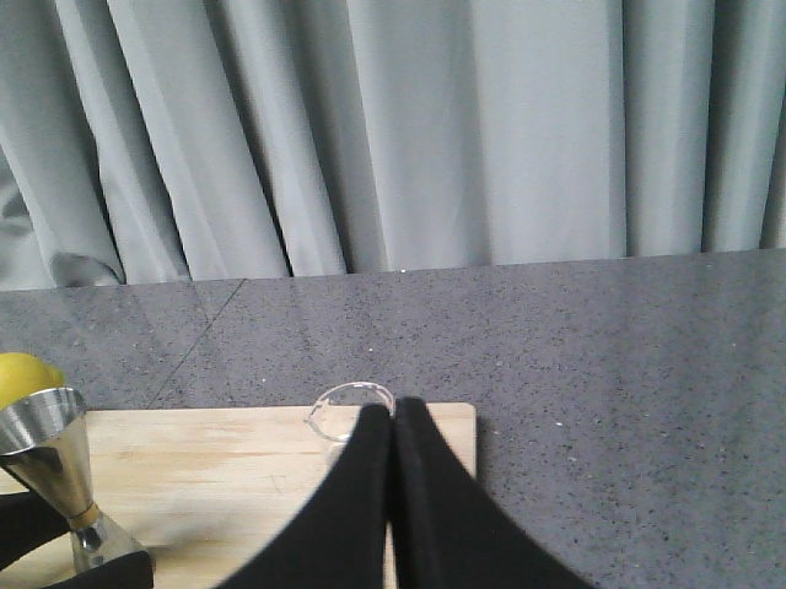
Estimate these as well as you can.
- In the wrist view, how should the gripper be shifted to sit in line with the jigger? Measure in centimetres.
- left 15.7 centimetres and down 9.7 centimetres
- how far in front of the tool tip is the jigger, along the approach
Measure in centimetres.
- approx. 13.2 centimetres
